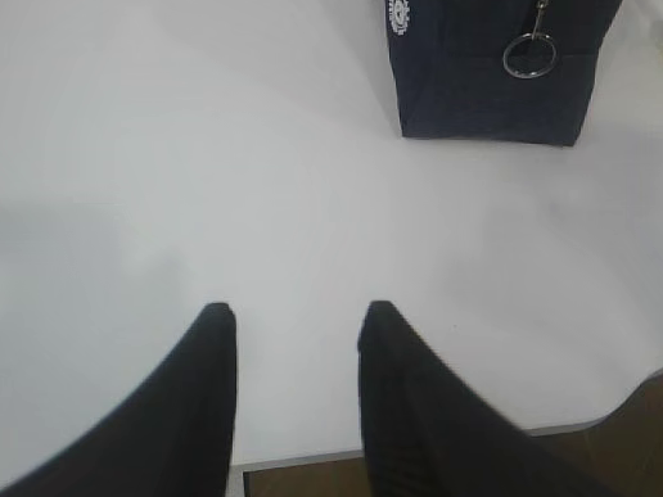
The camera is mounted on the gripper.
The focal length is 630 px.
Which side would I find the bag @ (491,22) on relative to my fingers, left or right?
right
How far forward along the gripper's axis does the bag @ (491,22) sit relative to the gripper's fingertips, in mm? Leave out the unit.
280
